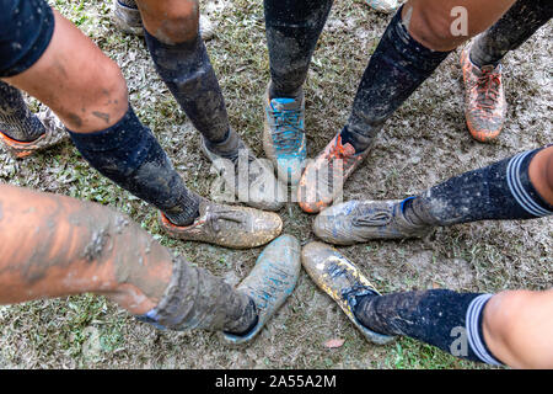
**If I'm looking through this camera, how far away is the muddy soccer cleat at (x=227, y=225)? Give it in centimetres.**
Relative to the camera, the muddy soccer cleat at (x=227, y=225) sits at a depth of 92.9 centimeters.

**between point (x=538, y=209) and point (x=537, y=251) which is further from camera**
Checking point (x=538, y=209) against point (x=537, y=251), the farther from the camera turns out to be point (x=537, y=251).

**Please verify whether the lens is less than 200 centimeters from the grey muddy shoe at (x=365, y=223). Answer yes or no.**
yes

